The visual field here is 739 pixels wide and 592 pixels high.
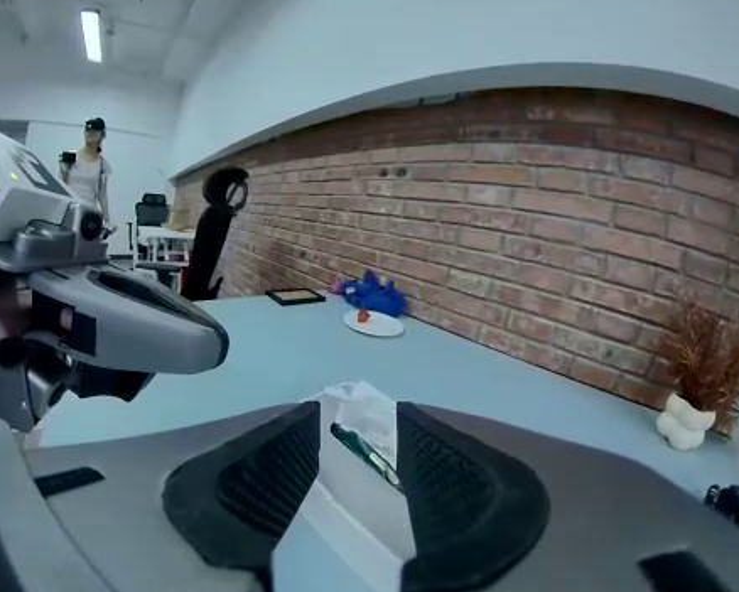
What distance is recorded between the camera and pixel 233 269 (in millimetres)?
1668

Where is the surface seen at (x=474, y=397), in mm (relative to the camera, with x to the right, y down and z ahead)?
(185, 177, 419)

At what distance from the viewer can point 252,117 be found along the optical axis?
3.796 feet

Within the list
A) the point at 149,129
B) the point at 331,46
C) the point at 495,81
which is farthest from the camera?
the point at 149,129

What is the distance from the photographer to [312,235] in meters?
1.063

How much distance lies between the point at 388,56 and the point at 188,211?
2.387m

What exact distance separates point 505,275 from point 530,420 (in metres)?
0.352

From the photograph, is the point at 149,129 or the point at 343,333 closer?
the point at 343,333

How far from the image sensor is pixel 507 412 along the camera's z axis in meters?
0.385

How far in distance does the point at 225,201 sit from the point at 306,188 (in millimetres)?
364

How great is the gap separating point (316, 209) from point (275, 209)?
35.7 cm

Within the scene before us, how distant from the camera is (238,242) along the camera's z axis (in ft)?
5.206

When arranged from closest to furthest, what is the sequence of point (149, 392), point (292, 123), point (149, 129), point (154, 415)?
point (154, 415), point (149, 392), point (292, 123), point (149, 129)

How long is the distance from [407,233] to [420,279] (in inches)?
5.80

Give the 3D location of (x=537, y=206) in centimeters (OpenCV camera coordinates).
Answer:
(40.3, -20.7, 53.2)

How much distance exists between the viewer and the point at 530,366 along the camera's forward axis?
1.834 ft

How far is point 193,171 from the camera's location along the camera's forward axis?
2444 millimetres

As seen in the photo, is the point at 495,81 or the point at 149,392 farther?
the point at 495,81

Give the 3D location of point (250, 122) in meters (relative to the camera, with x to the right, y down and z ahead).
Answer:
(-0.670, -0.989, 1.176)

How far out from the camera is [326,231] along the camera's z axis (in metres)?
1.003

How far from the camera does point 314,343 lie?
0.520 metres

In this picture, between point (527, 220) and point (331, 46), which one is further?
point (331, 46)

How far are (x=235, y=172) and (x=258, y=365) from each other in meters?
0.803
